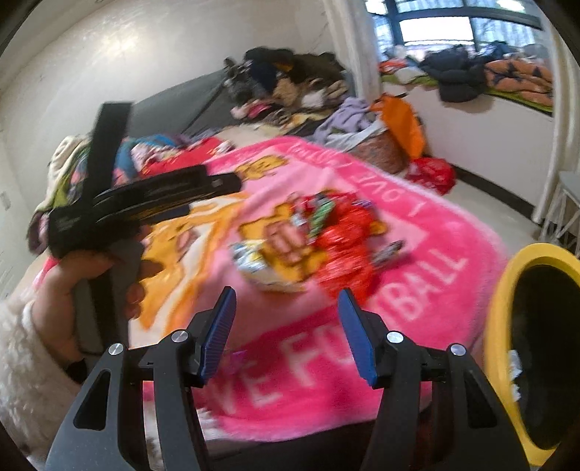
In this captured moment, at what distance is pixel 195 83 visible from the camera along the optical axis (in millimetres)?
1700

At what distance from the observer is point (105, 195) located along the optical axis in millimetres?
102

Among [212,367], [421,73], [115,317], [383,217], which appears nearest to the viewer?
[212,367]

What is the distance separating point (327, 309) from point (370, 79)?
6.129 ft

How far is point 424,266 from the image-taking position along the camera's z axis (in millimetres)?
238

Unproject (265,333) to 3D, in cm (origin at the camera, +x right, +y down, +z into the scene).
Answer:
(-2.4, 9.8, 21.3)

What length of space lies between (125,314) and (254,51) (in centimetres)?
199.9

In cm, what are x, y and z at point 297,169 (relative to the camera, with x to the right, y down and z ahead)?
(1.7, -15.1, 50.9)

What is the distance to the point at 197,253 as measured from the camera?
0.339m

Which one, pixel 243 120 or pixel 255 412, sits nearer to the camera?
pixel 255 412

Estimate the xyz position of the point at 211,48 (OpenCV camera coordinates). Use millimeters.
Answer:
(-801, -1934, 1647)

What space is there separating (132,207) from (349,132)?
1.455 meters

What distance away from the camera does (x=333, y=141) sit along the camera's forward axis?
1387mm

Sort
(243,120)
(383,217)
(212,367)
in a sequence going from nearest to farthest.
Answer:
(212,367), (383,217), (243,120)

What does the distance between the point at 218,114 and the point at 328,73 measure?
1.053 m

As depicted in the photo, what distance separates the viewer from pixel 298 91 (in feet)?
4.779

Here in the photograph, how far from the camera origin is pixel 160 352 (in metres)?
0.064

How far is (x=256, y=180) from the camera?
0.551m

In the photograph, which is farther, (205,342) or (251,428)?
(251,428)

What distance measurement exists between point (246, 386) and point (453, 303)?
0.226 meters

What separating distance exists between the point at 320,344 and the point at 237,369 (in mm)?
83

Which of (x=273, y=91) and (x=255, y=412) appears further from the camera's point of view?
(x=273, y=91)

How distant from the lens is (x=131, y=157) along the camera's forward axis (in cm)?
103.7
